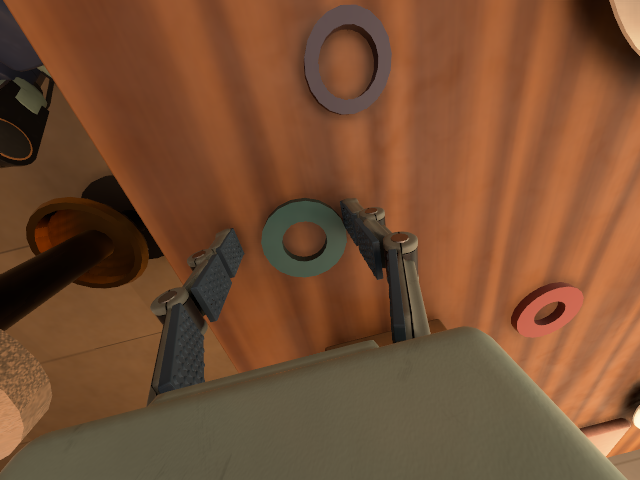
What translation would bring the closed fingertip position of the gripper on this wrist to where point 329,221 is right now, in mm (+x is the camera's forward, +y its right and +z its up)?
(9, 29, 12)

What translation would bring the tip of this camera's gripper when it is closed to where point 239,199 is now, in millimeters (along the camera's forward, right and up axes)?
(1, -38, 28)

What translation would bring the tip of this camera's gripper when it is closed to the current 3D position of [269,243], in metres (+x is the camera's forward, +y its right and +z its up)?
(0.011, -0.018, -0.005)

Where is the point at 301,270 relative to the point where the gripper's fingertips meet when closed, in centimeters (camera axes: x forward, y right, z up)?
(2.6, 0.6, -2.8)

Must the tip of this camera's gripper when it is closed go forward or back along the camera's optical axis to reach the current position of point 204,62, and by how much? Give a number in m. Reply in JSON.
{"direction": "back", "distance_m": 0.036}

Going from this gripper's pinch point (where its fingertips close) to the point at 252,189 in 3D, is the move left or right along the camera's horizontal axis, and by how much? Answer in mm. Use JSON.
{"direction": "left", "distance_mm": 28}

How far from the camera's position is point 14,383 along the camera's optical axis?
34.5cm

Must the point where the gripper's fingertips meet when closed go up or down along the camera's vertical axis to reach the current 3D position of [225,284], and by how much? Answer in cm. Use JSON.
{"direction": "down", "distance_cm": 2.9}

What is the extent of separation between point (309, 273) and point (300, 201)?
64 millimetres

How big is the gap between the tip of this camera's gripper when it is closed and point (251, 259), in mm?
48

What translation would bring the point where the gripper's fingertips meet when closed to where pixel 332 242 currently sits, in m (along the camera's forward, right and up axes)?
(0.017, 0.031, -0.004)

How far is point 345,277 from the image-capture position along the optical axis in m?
0.214

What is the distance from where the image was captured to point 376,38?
0.430 feet

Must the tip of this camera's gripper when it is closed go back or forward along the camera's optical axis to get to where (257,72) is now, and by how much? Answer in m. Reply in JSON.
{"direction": "back", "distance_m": 0.031}

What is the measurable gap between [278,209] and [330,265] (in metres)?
0.065

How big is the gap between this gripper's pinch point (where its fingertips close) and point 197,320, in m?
0.079

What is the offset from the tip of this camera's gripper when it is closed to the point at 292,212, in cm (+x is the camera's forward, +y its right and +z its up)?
(0.2, 0.1, 1.8)

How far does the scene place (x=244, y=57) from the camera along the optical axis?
13.4 centimetres

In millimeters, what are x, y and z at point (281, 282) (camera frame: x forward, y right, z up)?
(208, -35, -38)

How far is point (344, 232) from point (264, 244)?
6.4cm
